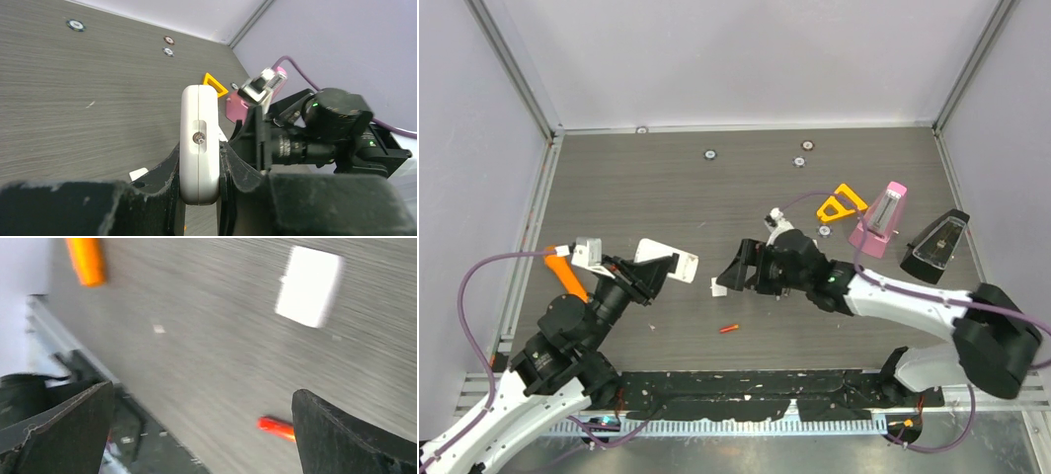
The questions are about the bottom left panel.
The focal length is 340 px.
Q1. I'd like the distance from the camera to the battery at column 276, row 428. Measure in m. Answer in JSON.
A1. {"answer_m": 0.258}

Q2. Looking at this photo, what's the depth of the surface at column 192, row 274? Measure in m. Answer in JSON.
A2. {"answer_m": 0.317}

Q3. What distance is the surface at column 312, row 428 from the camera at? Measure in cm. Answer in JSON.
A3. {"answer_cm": 12.1}

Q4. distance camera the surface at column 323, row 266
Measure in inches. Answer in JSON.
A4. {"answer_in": 8.7}

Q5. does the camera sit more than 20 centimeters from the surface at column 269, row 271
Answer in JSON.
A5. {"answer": true}

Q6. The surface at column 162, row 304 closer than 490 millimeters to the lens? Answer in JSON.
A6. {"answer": true}

